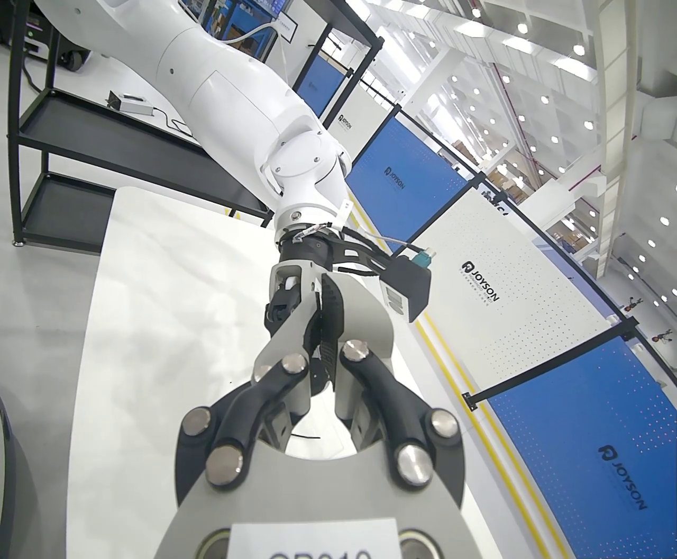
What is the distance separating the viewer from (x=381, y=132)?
6.499ft

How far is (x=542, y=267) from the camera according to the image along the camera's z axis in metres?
1.333

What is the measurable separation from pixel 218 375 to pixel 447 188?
1733mm

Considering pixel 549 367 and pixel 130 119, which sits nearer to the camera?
pixel 130 119

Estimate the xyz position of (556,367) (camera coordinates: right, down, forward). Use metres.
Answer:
(1.187, 0.512, 1.290)

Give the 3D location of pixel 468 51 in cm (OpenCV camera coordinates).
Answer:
(211.4, -333.6, 374.1)

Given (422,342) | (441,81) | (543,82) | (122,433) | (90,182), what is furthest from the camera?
(441,81)

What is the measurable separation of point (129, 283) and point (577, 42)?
15.099 feet

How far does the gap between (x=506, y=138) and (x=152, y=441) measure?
5762mm

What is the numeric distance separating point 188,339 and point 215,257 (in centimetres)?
15.1

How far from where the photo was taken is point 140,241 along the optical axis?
35.6cm

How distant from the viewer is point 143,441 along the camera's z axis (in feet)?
0.791

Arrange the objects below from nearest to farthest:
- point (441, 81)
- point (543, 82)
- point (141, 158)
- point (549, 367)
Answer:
point (141, 158) < point (549, 367) < point (543, 82) < point (441, 81)

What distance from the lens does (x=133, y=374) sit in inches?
10.40

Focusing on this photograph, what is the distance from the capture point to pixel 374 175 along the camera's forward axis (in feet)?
6.595

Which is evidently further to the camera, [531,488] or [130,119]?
[531,488]

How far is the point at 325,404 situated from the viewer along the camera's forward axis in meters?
0.403

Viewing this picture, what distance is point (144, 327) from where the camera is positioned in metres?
0.298

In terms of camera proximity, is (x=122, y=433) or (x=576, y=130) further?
(x=576, y=130)

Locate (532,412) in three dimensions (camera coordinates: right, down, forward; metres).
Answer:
(1.117, 0.785, 1.362)

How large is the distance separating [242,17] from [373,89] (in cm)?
106.9

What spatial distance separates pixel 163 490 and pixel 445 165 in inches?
76.13

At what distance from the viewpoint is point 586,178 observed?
3.337 m
